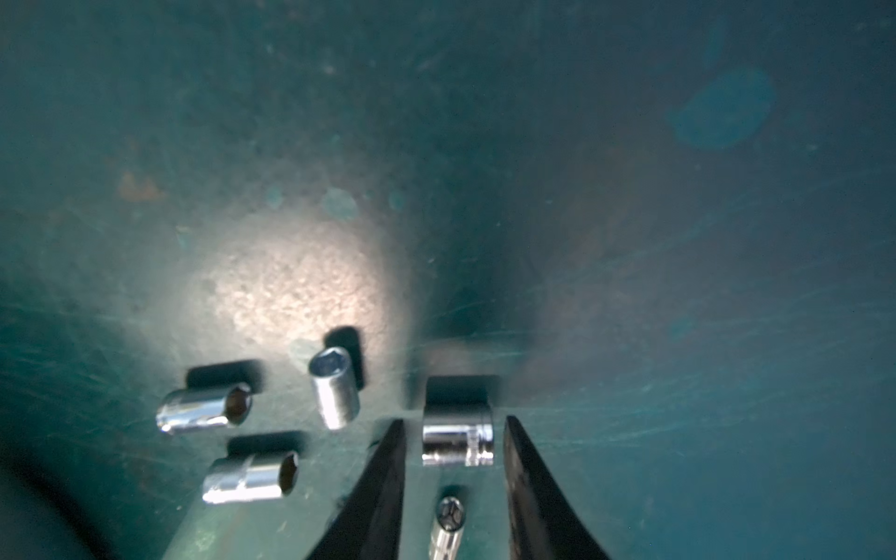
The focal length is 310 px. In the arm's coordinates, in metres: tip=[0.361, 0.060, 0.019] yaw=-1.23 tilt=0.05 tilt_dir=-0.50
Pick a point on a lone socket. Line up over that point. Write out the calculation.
Lone socket: pixel (458, 438)
Spot straight below the gripper: (462, 452)
Gap right in the picture: about -0.002 m
Gap up in the picture: about 0.007 m
Picture right, in the arm's axes = (cos(yaw), sin(yaw)) = (cos(-1.23), sin(-1.23)) = (0.334, -0.942)
Picture up, in the arm's axes = (-sin(yaw), cos(yaw)) = (0.942, 0.334)
Move = gap right * picture right + gap up * picture up = -0.002 * (0.334, -0.942) + 0.007 * (0.942, 0.334) = (0.006, 0.004) m
Target = tip + move = (0.361, 0.060) + (0.006, 0.004) = (0.367, 0.064) m
Length of the move = sqrt(0.006^2 + 0.004^2) = 0.007 m
Lined up before the move (within 0.02 m)? 0.007 < 0.02, so yes
